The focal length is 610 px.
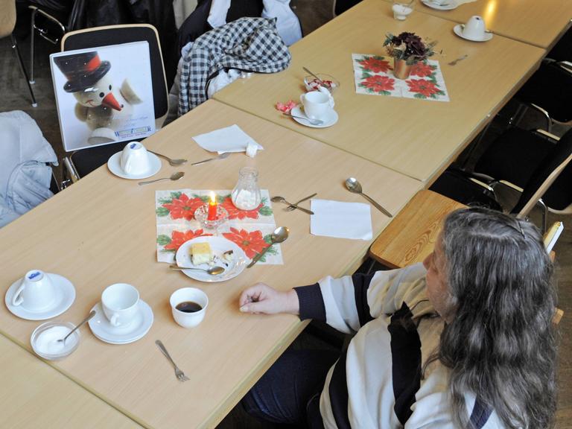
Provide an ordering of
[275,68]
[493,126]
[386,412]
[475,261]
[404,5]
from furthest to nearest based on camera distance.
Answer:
[493,126], [404,5], [275,68], [386,412], [475,261]

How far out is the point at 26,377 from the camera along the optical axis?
126 centimetres

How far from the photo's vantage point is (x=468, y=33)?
9.37 feet

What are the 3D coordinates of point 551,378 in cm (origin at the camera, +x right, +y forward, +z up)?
(51, 118, -32)

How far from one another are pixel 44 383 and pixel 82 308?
0.21 metres

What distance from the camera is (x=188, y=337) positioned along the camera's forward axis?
1.39 meters

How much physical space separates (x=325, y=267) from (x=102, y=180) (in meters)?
0.72

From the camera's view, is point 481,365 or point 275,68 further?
point 275,68

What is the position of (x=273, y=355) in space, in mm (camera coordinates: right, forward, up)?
(-28, 1414, -327)

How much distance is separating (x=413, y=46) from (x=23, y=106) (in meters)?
2.28

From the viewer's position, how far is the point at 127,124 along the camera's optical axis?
7.35 feet

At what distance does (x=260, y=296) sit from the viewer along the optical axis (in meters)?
1.47

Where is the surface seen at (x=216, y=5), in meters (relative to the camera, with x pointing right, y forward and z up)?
(-0.31, 2.69, 0.92)

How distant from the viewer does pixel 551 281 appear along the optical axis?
1.12m

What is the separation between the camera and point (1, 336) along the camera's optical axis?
1340mm

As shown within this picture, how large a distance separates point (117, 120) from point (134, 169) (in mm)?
483

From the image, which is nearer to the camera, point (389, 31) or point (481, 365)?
point (481, 365)

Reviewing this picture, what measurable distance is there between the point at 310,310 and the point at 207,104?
103 cm

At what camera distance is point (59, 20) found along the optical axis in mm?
3520

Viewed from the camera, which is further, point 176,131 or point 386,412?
point 176,131

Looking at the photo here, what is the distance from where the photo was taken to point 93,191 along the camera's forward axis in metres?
1.77

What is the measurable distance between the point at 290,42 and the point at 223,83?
812 millimetres

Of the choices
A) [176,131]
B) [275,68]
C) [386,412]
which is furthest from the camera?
[275,68]
